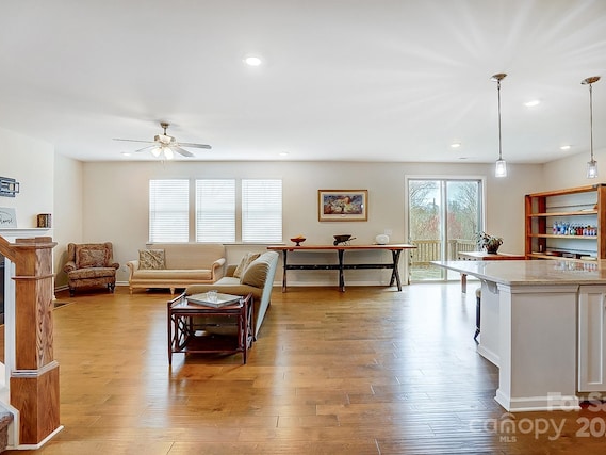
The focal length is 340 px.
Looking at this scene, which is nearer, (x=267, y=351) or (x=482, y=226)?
(x=267, y=351)

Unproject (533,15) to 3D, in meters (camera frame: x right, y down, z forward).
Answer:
(1.43, -1.32, 2.05)

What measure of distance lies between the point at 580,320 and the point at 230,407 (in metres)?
2.44

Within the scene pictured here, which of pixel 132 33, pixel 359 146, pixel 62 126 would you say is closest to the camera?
pixel 132 33

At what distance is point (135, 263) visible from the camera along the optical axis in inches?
250

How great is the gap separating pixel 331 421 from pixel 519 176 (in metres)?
6.90

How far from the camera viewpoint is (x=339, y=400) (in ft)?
7.78

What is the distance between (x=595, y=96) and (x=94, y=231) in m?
8.23

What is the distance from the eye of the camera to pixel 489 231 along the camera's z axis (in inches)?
271

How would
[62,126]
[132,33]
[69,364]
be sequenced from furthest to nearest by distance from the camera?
[62,126], [69,364], [132,33]

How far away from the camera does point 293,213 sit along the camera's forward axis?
695cm

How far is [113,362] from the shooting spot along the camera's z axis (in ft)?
10.2

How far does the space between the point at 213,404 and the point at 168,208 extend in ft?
17.6

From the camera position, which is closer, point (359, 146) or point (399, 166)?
point (359, 146)

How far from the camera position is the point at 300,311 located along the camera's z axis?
4829mm

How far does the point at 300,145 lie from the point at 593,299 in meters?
4.31

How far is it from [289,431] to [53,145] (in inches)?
235

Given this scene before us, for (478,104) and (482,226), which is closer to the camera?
(478,104)

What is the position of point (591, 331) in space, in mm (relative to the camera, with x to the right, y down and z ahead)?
(1948, 704, 2201)

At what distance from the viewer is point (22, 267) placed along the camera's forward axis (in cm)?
194

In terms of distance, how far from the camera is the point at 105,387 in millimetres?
2638

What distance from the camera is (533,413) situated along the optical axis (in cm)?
214

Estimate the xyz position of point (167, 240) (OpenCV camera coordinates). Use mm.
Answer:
(-2742, 260, 7005)
